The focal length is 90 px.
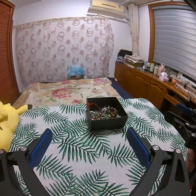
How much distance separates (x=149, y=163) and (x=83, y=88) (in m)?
1.24

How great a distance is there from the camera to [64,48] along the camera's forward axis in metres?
1.72

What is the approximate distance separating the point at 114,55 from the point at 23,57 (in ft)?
7.11

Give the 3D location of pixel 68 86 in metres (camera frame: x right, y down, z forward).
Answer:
(-0.420, -0.177, 1.292)

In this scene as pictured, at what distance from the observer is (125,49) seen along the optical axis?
209.0cm

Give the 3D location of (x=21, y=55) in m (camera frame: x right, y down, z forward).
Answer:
(-1.655, -0.985, 1.379)

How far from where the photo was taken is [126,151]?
242mm

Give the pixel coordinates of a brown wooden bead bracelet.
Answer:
[111,111]

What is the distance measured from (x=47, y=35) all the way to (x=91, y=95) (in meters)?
1.67

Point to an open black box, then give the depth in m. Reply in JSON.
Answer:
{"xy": [108, 123], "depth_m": 0.294}

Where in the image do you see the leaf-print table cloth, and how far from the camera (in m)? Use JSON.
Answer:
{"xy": [75, 151], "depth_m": 0.231}

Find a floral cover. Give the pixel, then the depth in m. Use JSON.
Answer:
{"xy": [67, 92], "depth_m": 1.141}

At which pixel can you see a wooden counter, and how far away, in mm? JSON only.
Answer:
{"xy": [157, 84], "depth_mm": 1169}

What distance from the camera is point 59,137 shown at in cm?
26.2

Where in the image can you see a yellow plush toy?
(2, 128)

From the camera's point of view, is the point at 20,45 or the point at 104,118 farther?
the point at 20,45

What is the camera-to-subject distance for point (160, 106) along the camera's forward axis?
116.9cm

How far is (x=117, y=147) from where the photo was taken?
25.3 centimetres

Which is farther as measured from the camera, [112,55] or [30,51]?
[112,55]

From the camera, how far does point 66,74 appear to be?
2.00 metres

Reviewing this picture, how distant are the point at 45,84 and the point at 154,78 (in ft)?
5.56

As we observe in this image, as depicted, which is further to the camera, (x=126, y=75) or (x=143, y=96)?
(x=126, y=75)

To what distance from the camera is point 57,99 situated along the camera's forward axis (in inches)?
38.16
